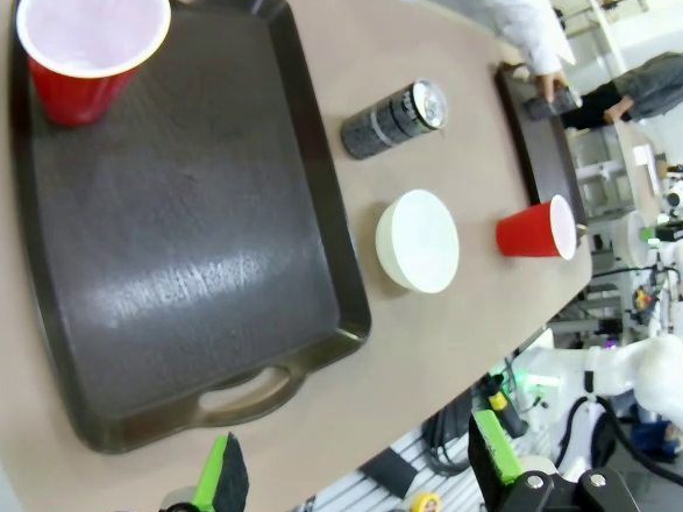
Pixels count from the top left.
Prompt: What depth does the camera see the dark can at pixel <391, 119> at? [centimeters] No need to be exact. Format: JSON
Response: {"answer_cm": 40}

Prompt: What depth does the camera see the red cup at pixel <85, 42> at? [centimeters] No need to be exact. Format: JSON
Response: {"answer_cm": 25}

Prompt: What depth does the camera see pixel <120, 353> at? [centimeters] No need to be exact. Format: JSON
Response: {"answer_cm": 29}

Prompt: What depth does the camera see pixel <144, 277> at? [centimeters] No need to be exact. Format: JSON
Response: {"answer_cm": 31}

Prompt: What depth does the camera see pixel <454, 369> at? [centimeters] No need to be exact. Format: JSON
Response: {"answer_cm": 52}

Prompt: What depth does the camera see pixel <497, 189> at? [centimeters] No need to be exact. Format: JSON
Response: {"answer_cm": 66}

